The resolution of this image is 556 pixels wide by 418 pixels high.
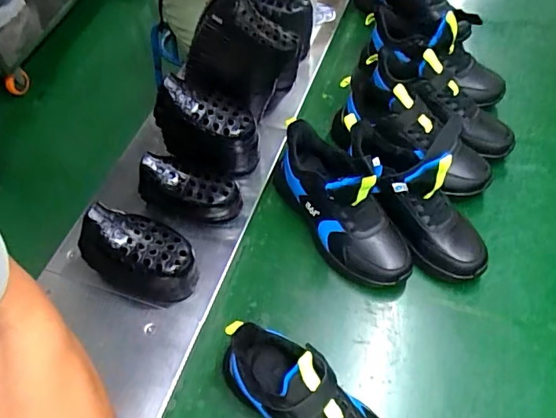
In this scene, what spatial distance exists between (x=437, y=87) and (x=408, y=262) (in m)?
0.276

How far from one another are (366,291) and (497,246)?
0.205 metres

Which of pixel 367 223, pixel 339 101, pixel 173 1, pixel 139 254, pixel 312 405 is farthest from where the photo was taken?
pixel 173 1

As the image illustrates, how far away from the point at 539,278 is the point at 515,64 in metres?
0.407

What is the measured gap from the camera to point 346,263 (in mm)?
658

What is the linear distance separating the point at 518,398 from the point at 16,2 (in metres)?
2.577

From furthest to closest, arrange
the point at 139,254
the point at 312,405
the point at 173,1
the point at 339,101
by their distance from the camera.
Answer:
the point at 173,1 → the point at 339,101 → the point at 139,254 → the point at 312,405

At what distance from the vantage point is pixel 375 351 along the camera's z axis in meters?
0.621

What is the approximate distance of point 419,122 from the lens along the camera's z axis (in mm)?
715

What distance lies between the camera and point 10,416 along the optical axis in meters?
0.330

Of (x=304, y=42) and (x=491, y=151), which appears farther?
(x=304, y=42)

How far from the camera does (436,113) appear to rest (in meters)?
0.751

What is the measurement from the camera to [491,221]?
707mm

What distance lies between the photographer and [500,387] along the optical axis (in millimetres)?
582

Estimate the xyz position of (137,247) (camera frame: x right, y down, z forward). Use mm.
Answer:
(-168, 47, 577)

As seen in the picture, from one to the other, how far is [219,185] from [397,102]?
11.63 inches

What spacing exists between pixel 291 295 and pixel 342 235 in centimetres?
10.8

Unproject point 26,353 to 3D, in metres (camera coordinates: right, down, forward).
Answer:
(-0.169, 0.097, 0.323)

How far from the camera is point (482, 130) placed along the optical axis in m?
0.753

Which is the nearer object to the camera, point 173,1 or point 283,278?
point 283,278

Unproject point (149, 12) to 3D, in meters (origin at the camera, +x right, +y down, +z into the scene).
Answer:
(-0.709, -1.082, 2.658)

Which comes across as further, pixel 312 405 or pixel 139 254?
pixel 139 254

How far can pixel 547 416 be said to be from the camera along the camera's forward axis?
0.555 m
